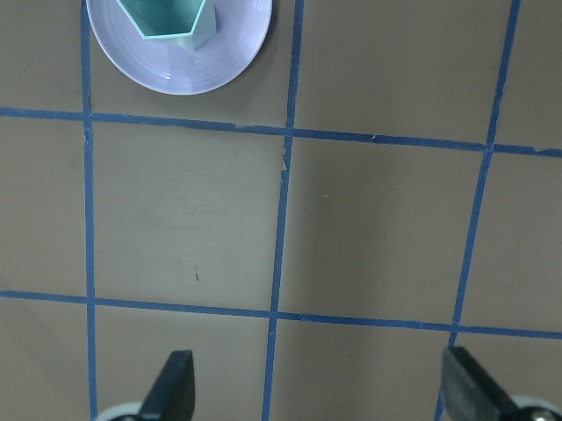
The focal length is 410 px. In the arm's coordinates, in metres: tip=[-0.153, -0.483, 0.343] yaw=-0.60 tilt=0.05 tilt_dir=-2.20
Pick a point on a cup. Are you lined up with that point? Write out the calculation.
Cup: pixel (167, 17)
Going straight down, the gripper lands at: (295, 210)
Gap right in the picture ≈ -0.141 m
Gap up in the picture ≈ 0.227 m
Picture right, in the arm's axes = (cos(yaw), sin(yaw)) = (cos(-0.60), sin(-0.60)) = (0.825, -0.565)
Picture up, in the arm's axes = (-sin(yaw), cos(yaw)) = (0.565, 0.825)
Move = gap right × picture right + gap up × picture up = -0.141 × (0.825, -0.565) + 0.227 × (0.565, 0.825) = (0.012, 0.267) m
Goal = tip + move = (-0.153, -0.483) + (0.012, 0.267) = (-0.141, -0.216) m
Length of the move = √(0.012² + 0.267²) = 0.267 m
Lined up (within 0.02 m)? 0.267 ≥ 0.02, so no
